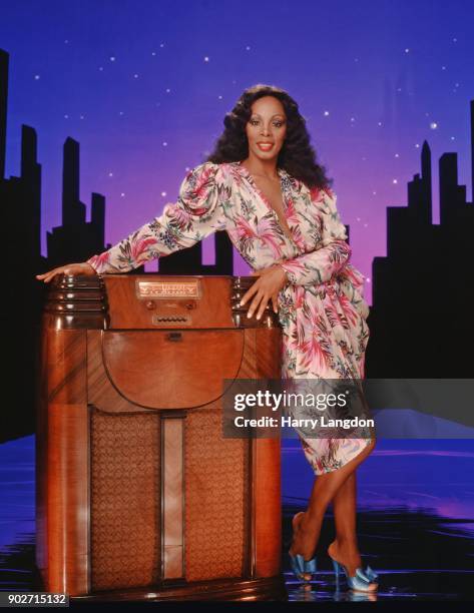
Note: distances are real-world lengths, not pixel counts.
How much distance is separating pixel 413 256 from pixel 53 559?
3541 millimetres

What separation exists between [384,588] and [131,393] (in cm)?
93

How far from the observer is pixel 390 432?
18.7 ft

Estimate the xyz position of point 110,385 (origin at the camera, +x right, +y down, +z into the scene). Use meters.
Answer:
(-0.32, 0.20, 2.40)

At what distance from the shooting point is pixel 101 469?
242cm

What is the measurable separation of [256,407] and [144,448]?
1.02 ft

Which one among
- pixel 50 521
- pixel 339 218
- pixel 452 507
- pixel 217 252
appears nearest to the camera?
pixel 50 521

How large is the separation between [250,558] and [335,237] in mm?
962

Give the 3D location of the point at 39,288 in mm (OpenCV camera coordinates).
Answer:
(-1067, -95, 5141)

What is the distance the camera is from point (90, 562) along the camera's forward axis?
7.84ft

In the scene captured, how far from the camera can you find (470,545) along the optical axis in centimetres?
315

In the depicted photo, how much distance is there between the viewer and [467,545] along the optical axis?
315 cm

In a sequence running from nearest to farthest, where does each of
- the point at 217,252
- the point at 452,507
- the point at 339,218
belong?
the point at 339,218, the point at 452,507, the point at 217,252

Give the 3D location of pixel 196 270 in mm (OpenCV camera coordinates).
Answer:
(-229, -204, 5441)

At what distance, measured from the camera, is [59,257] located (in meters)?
5.23

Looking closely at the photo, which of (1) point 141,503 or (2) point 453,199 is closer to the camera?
(1) point 141,503

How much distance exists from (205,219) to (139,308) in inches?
18.6

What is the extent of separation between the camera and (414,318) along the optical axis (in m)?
5.50

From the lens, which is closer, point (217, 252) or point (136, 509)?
point (136, 509)

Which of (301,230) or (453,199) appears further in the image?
(453,199)

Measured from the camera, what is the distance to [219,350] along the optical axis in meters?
2.49

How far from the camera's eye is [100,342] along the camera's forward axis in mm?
2395

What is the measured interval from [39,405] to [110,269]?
443 mm
